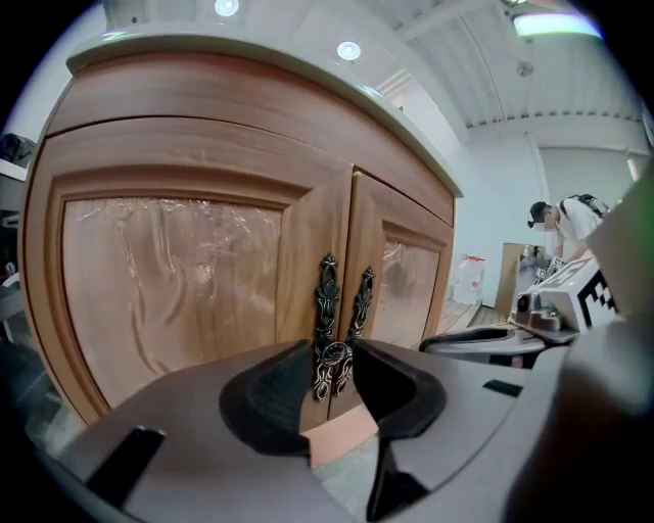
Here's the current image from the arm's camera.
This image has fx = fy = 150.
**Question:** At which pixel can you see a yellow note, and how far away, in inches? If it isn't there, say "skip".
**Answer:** skip

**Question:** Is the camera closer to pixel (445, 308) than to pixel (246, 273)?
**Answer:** no

